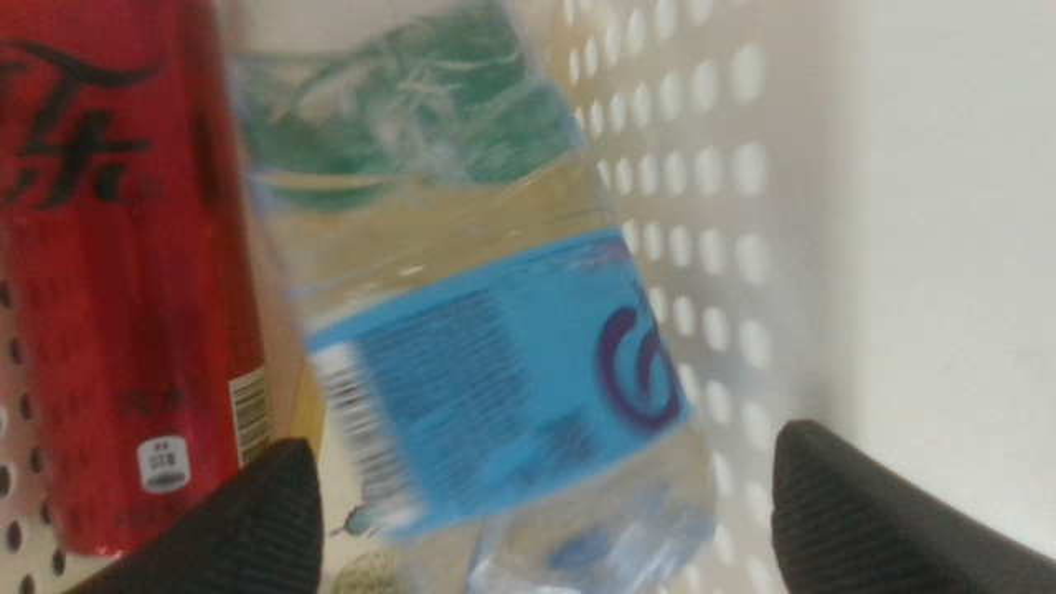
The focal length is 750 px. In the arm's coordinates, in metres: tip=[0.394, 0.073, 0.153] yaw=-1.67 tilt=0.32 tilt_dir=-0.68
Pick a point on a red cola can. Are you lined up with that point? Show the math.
Red cola can: at (116, 266)
Spot straight below the gripper: (512, 423)
Gap right in the image ≈ -0.083 m
Gap up in the image ≈ 0.037 m
Image right, in the arm's axes = (cos(yaw), sin(yaw)) = (cos(-1.67), sin(-1.67)) = (-0.099, -0.995)
Image up, in the arm's axes = (-sin(yaw), cos(yaw)) = (0.995, -0.099)
Move = gap right × image right + gap up × image up = -0.083 × (-0.099, -0.995) + 0.037 × (0.995, -0.099) = (0.045, 0.079) m
Target = tip + move = (0.394, 0.073) + (0.045, 0.079) = (0.439, 0.152) m
Distance to move = √(0.045² + 0.079²) = 0.091 m
Lined up (within 0.02 m)? 0.091 ≥ 0.02, so no
